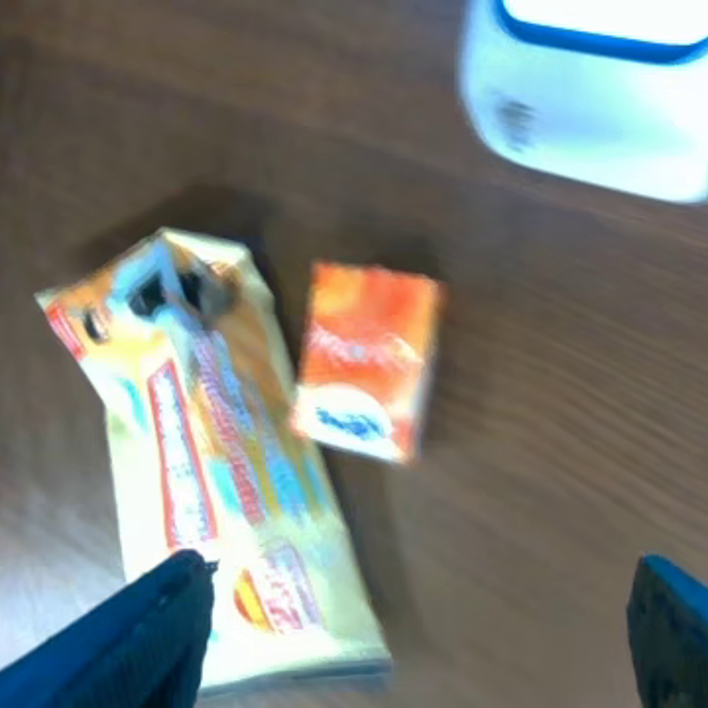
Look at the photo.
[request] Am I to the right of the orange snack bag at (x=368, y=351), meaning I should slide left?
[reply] Yes.
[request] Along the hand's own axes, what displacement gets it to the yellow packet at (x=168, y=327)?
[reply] Left: 11.1 centimetres, down: 3.6 centimetres and forward: 18.8 centimetres.
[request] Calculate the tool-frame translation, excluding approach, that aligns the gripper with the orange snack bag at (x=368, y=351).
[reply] Left: 2.0 centimetres and down: 3.5 centimetres.
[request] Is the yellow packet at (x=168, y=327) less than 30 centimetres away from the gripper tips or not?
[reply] Yes.
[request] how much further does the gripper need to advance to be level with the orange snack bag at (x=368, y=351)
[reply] Around 16.2 centimetres.
